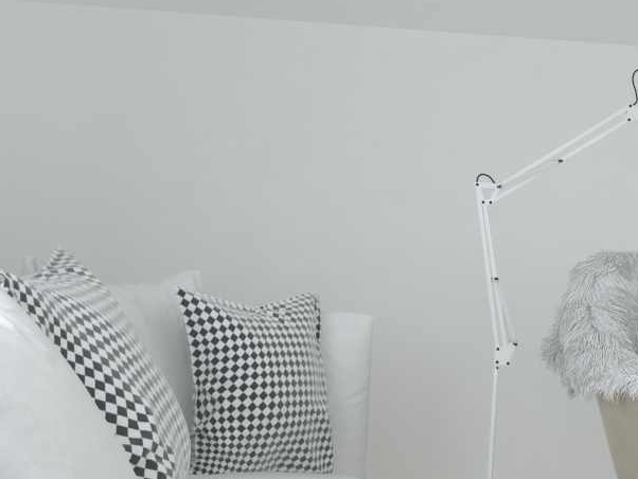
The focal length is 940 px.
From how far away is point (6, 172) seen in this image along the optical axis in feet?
9.31

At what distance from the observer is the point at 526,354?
120 inches

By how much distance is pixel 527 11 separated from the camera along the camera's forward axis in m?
2.94

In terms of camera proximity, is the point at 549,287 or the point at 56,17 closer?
the point at 56,17

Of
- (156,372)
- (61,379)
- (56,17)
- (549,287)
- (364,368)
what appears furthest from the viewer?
(549,287)

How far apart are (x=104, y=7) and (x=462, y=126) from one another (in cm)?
119

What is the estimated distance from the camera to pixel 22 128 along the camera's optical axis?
286 centimetres

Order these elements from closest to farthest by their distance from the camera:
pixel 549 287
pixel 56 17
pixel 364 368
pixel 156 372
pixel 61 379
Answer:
1. pixel 61 379
2. pixel 156 372
3. pixel 364 368
4. pixel 56 17
5. pixel 549 287

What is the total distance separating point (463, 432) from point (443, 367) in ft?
0.71

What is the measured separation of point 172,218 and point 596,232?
1347mm

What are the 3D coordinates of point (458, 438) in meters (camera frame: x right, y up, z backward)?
(0.43, -0.62, -3.04)

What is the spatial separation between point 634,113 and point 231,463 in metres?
1.20

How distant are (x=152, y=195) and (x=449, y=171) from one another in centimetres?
95

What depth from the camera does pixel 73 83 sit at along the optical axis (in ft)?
9.43

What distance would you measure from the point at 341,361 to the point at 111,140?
1116mm

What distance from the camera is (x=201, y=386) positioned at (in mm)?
1963

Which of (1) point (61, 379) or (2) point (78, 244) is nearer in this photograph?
(1) point (61, 379)

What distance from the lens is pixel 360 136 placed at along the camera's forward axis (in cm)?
299

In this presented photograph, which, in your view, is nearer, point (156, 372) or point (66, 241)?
point (156, 372)

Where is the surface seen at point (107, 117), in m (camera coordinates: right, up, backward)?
(-0.66, 0.38, -2.89)

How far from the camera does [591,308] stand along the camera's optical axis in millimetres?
2373

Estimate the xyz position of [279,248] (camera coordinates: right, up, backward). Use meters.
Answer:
(-0.13, -0.03, -2.96)

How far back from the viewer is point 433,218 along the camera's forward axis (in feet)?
9.90
